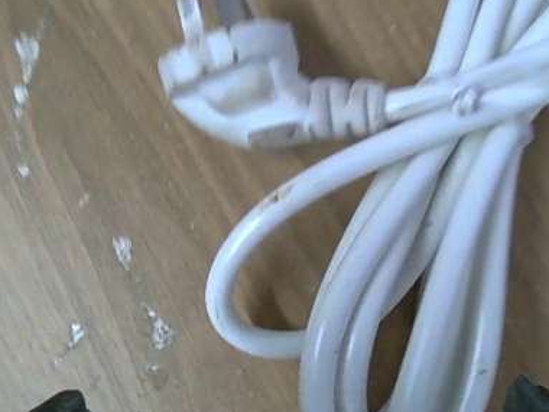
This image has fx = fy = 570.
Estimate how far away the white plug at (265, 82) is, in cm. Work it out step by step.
Actual size ≈ 2.9 cm
Edge pixels: (224, 139), (295, 42)
Apparent size = √((295 - 224)² + (139 - 42)²) = 120 px
Distance = focal length · actual size / apparent size = 570 · 2.9 / 120 = 13.8 cm
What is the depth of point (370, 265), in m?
0.12
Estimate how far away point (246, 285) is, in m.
0.15
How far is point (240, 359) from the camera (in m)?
0.15
